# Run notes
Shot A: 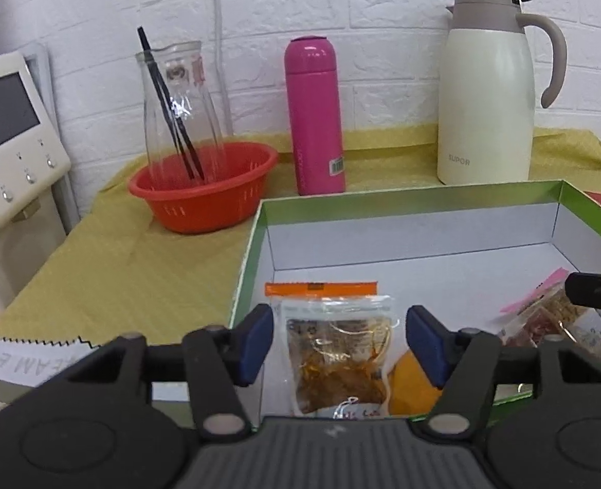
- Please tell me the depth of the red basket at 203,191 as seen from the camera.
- Around 371 mm
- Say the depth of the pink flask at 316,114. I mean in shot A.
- Around 434 mm
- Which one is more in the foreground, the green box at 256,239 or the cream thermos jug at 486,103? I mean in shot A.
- The green box
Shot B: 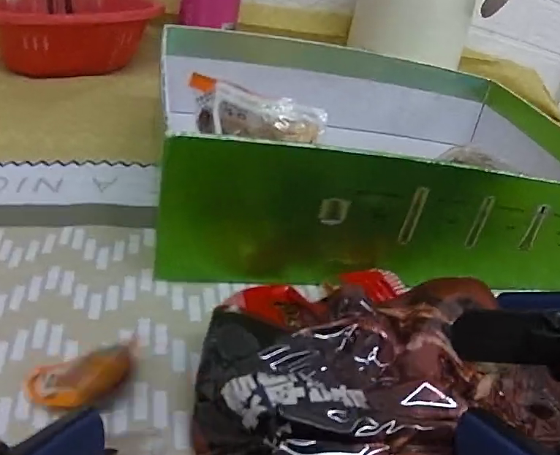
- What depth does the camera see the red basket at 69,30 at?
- Around 413 mm
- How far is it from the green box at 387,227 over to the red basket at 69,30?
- Around 329 mm
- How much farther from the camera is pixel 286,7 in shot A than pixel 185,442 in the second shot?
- 278 mm
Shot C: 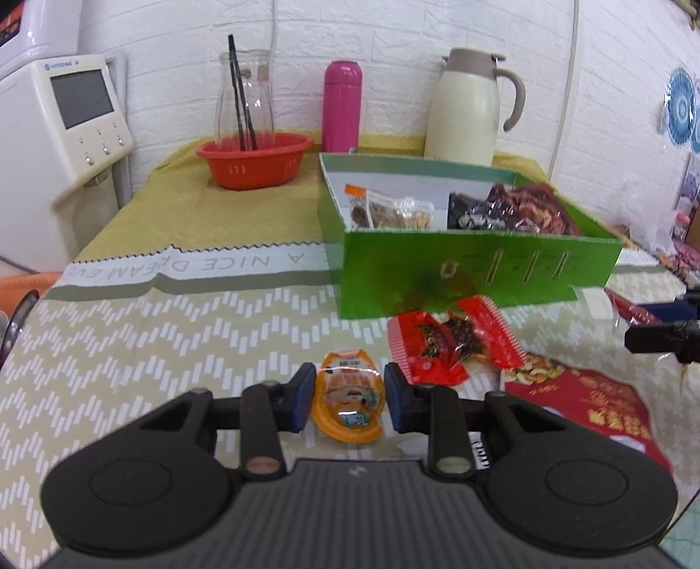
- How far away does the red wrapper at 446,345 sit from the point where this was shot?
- Around 202 mm
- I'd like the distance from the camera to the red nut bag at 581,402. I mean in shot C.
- Around 149 mm
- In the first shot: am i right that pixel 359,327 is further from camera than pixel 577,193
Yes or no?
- No
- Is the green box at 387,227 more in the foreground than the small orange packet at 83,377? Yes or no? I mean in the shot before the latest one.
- No
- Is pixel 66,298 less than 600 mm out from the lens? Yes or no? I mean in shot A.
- Yes
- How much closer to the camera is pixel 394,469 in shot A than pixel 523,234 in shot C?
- 161 mm
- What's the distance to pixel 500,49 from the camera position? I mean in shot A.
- Around 358 mm
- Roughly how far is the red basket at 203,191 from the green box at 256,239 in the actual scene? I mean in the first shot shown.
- Around 129 mm
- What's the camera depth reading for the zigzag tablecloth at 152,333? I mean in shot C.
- Around 196 mm
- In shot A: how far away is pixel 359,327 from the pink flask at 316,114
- Around 309 mm
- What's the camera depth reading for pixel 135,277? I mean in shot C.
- Around 245 mm
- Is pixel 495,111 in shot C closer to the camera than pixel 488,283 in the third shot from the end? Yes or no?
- No
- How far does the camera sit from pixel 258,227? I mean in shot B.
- Around 228 mm
